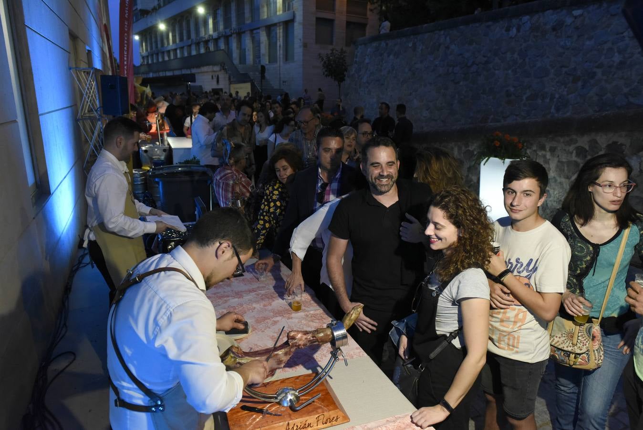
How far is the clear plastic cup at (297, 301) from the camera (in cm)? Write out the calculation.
Edges: (296, 287), (296, 311)
Real size ≈ 15.6 cm
Apparent size = 311 - 287 = 24 px
Focal length ≈ 420 px
Depth = focal length · real size / apparent size = 420 · 15.6 / 24 = 273.0 cm
